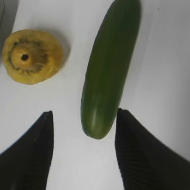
<question>Give me the width of the pear @ (32,56), please.</question>
<answer>About 73 millimetres, judging by the image.</answer>
